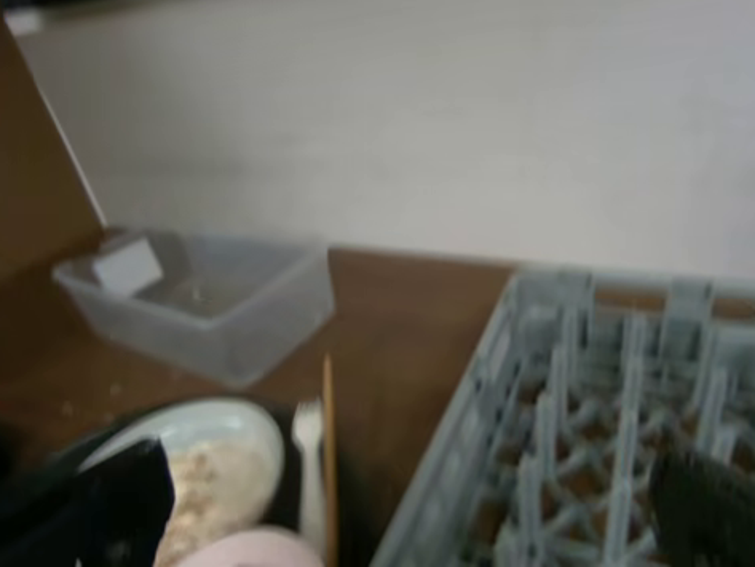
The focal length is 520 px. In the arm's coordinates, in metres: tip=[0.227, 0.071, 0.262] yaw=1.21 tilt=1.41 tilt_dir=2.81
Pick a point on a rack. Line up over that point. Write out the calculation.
Rack: at (656, 424)
Spot straight below the gripper: below the picture
Error right in the picture ≈ 0.146 m
Error up in the picture ≈ 0.217 m
Picture right, in the arm's axes = (cos(yaw), sin(yaw)) = (cos(1.21), sin(1.21)) = (0.353, 0.936)
Picture up, in the arm's axes = (-sin(yaw), cos(yaw)) = (-0.936, 0.353)
Move = error right * picture right + error up * picture up = 0.146 * (0.353, 0.936) + 0.217 * (-0.936, 0.353) = (-0.152, 0.213) m
Target = tip + move = (0.227, 0.071) + (-0.152, 0.213) = (0.075, 0.284) m
Length of the move = sqrt((-0.152)^2 + 0.213^2) = 0.262 m
Lined up before moving (within 0.02 m)? 0.262 >= 0.02, so no
